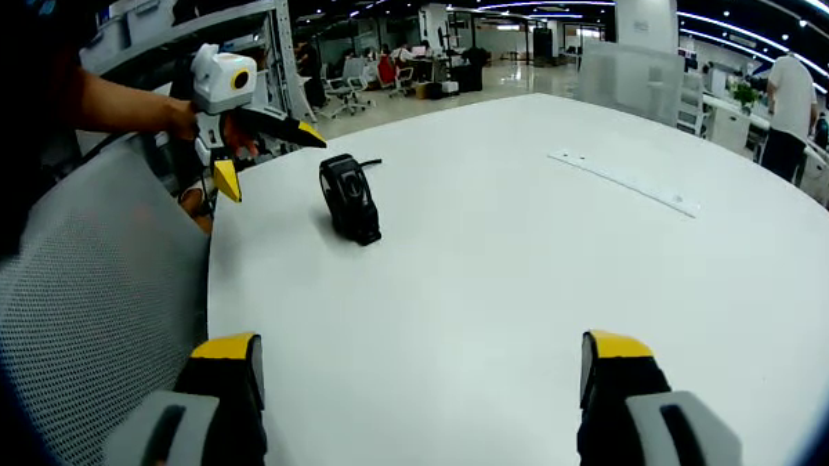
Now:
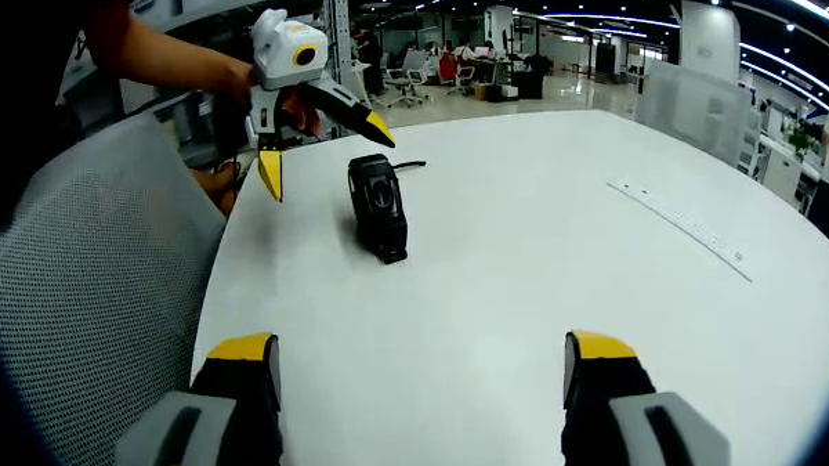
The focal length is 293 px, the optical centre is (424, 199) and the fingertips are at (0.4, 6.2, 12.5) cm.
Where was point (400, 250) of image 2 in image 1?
[376, 232]
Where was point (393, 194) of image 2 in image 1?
[362, 185]
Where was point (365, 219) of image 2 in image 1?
[340, 211]
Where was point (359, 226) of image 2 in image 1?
[334, 218]
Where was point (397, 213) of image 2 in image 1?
[367, 201]
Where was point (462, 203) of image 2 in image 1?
[420, 190]
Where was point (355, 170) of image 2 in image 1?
[327, 170]
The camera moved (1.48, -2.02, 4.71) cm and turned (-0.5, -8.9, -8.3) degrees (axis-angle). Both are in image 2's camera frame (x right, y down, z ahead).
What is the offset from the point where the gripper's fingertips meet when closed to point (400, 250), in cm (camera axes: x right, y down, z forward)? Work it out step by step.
Same point in image 1: (376, 232)
Lens distortion: small
Corrected for the turn = (376, 232) rotated by (0.5, 8.9, 8.3) degrees = (418, 225)
Disparity in y = 225 - 250 = -25 px
Pixels from centre = 225 - 199 = 26 px
Depth = (focal length * move down - pixels from centre * move ahead) / disparity = (293 * (-2.02) - 26 * 4.71) / (-25) = (-591.86 - 122.46) / (-25) = -714.32 / (-25) = 28.6 cm
Right of the camera = (x - centre x) * depth / focal length = (400 - 424) * 28.6 / 293 = -2.3 cm
Down from the camera = (y - centre y) * depth / focal length = (250 - 199) * 28.6 / 293 = 5.0 cm
Offset = (right, down, depth) - fingertips = (-2.3, 5.0, 28.6) - (0.4, 6.2, 12.5) = (-2.7, -1.2, 16.1) cm
Is that point where the fingertips would close? no
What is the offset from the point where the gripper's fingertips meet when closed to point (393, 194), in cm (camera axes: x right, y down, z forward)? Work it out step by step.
Same point in image 1: (362, 185)
Lens distortion: small
Corrected for the turn = (362, 185) rotated by (0.5, 8.9, 8.3) degrees = (411, 177)
Disparity in x = 411 - 393 = 18 px
Pixels from centre = 411 - 424 = -13 px
Depth = (focal length * move right - pixels from centre * move ahead) / disparity = (293 * 1.48 - (-13) * 4.71) / 18 = (433.64 - (-61.23)) / 18 = 494.87 / 18 = 27.5 cm
Right of the camera = (x - centre x) * depth / focal length = (393 - 424) * 27.5 / 293 = -2.9 cm
Down from the camera = (y - centre y) * depth / focal length = (194 - 199) * 27.5 / 293 = -0.5 cm
Offset = (right, down, depth) - fingertips = (-2.9, -0.5, 27.5) - (0.4, 6.2, 12.5) = (-3.3, -6.7, 15.0) cm
Is that point where the fingertips would close? no
